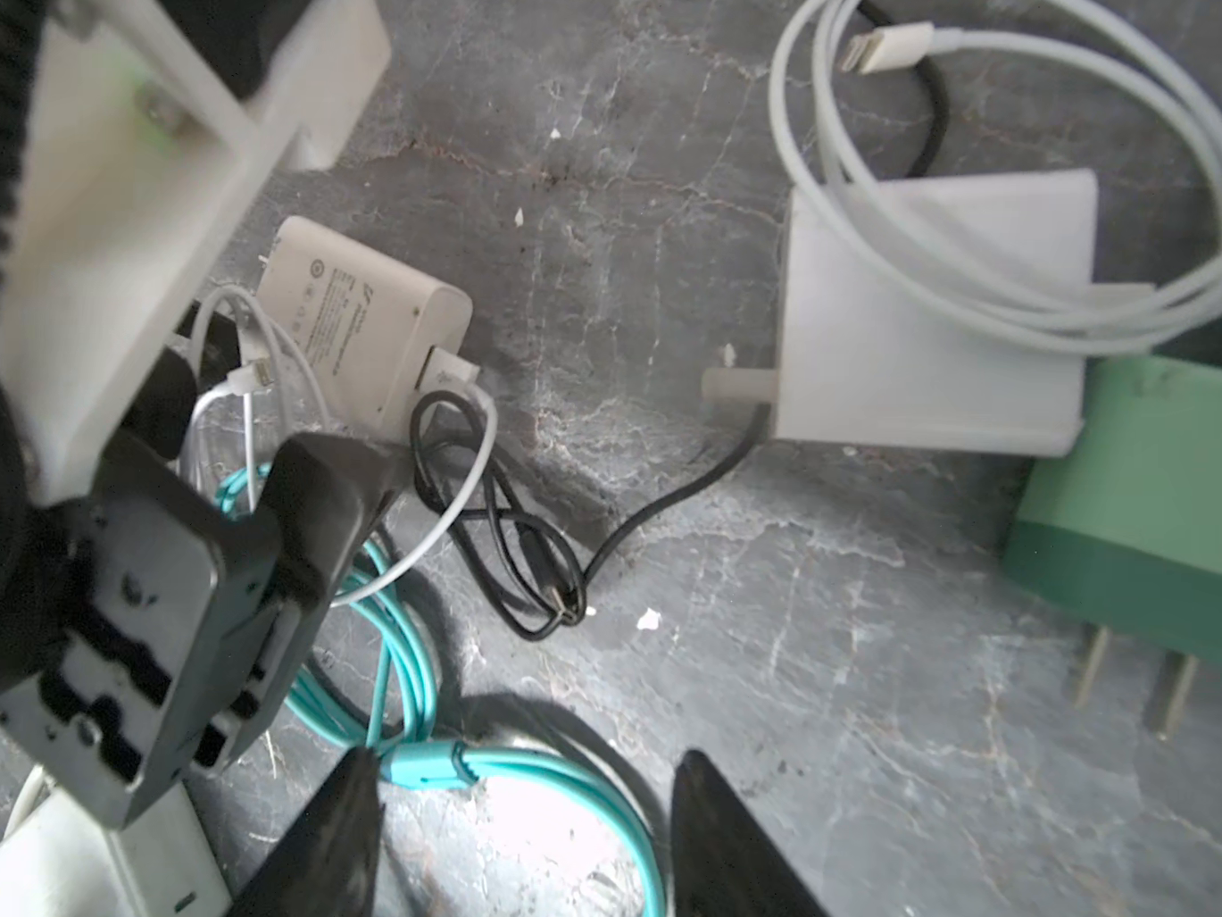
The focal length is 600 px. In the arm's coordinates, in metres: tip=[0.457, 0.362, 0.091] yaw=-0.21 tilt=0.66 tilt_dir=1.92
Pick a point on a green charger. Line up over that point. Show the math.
Green charger: pixel (1209, 518)
Going straight down, the gripper lands at: (625, 650)
Error right in the image ≈ 0.106 m
Error up in the image ≈ 0.037 m
Image right, in the arm's axes = (cos(yaw), sin(yaw)) = (cos(-0.21), sin(-0.21)) = (0.978, -0.208)
Image up, in the arm's axes = (-sin(yaw), cos(yaw)) = (0.208, 0.978)
Move = error right × image right + error up × image up = 0.106 × (0.978, -0.208) + 0.037 × (0.208, 0.978) = (0.111, 0.014) m
Target = tip + move = (0.457, 0.362) + (0.111, 0.014) = (0.568, 0.376) m
Length of the move = √(0.111² + 0.014²) = 0.112 m
Already lined up (within 0.02 m)? 0.112 ≥ 0.02, so no
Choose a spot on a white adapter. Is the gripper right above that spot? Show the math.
White adapter: pixel (928, 331)
Going straight down, the gripper lands at: (625, 650)
Error right in the image ≈ 0.067 m
Error up in the image ≈ 0.069 m
Image right, in the arm's axes = (cos(yaw), sin(yaw)) = (cos(-0.21), sin(-0.21)) = (0.978, -0.208)
Image up, in the arm's axes = (-sin(yaw), cos(yaw)) = (0.208, 0.978)
Move = error right × image right + error up × image up = 0.067 × (0.978, -0.208) + 0.069 × (0.208, 0.978) = (0.080, 0.054) m
Target = tip + move = (0.457, 0.362) + (0.080, 0.054) = (0.537, 0.416) m
Length of the move = √(0.080² + 0.054²) = 0.097 m
Lined up (within 0.02 m)? 0.097 ≥ 0.02, so no
